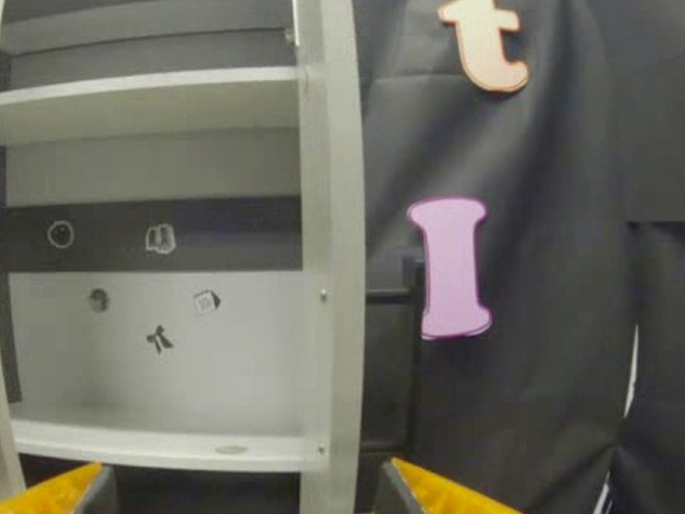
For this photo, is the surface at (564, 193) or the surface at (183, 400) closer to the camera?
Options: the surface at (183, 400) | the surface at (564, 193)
the surface at (183, 400)
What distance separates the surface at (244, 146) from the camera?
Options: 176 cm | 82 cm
82 cm
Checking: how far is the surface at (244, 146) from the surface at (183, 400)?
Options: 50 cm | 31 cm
50 cm
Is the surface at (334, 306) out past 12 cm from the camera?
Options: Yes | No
Yes
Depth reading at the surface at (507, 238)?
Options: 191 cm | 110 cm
110 cm
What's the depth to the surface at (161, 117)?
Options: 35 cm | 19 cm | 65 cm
65 cm
